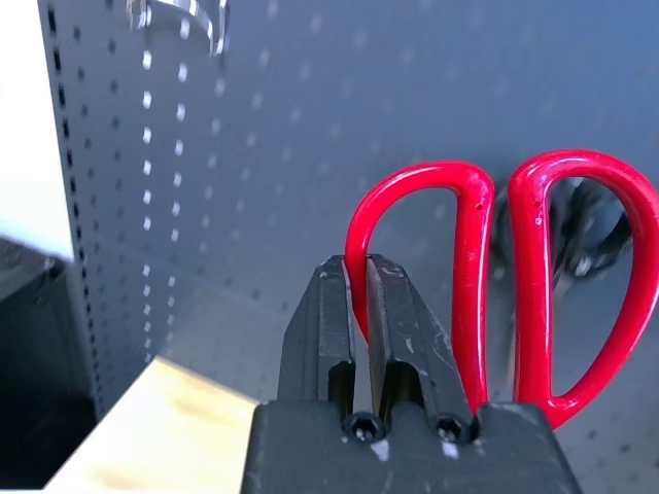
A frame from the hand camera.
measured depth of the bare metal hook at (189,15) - 21.7 centimetres
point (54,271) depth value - 60.5 centimetres
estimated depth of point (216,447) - 35.3 centimetres
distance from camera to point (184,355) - 38.6 centimetres
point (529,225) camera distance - 13.2 centimetres
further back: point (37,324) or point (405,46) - point (37,324)
